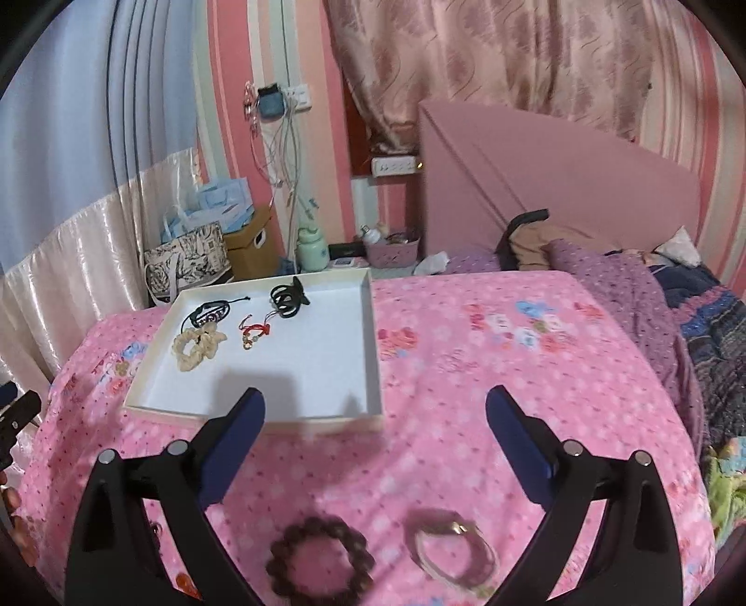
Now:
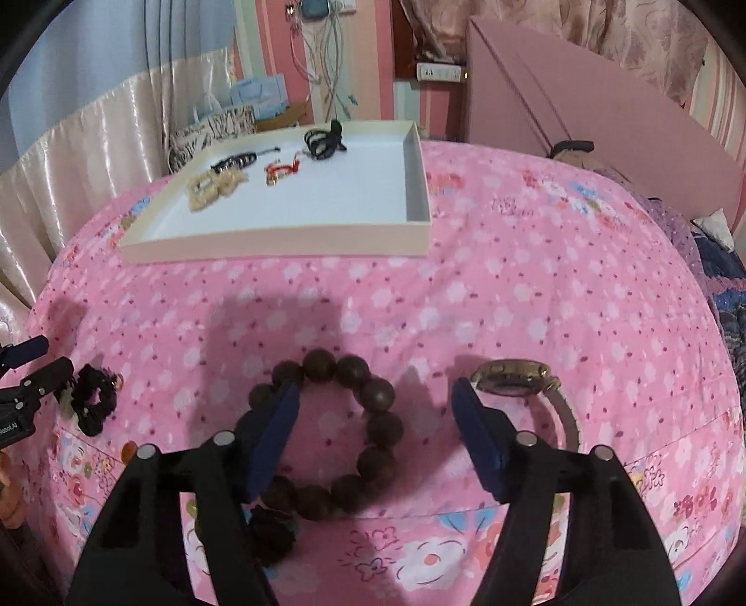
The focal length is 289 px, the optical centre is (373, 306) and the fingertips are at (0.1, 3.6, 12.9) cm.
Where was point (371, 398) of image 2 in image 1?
[351, 547]
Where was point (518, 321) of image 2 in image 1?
[457, 476]
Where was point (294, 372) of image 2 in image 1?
[298, 532]
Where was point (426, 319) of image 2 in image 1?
[385, 486]
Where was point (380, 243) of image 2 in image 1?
[346, 427]
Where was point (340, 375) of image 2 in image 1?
[329, 531]
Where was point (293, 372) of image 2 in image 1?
[298, 532]
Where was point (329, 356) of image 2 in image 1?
[320, 521]
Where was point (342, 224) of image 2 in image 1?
[314, 420]
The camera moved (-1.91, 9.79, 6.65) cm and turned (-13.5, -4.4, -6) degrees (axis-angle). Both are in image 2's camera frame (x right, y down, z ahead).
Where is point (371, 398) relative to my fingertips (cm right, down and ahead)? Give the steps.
In image 1: (351, 547)
Lens distortion: too large to triangulate
Depth ≈ 14.5 cm
Right of the camera ≈ -0.1 cm
Down from the camera ≈ 4.8 cm
From the fingertips = (right, down, depth) - fingertips = (-0.1, 4.8, 14.5) - (0.1, 3.6, 12.9) = (-0.2, 1.2, 1.6) cm
Would closing now pinch that exact spot? maybe
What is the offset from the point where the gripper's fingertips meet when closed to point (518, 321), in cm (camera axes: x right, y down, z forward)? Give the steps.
In image 1: (457, 476)
Lens distortion: too large to triangulate
Depth ≈ 17.9 cm
Right of the camera ≈ 9.9 cm
Down from the camera ≈ 1.0 cm
From the fingertips = (right, down, depth) - fingertips = (9.9, 1.0, 17.9) - (0.1, 3.6, 12.9) = (9.8, -2.6, 5.0) cm
Would closing now pinch that exact spot? no
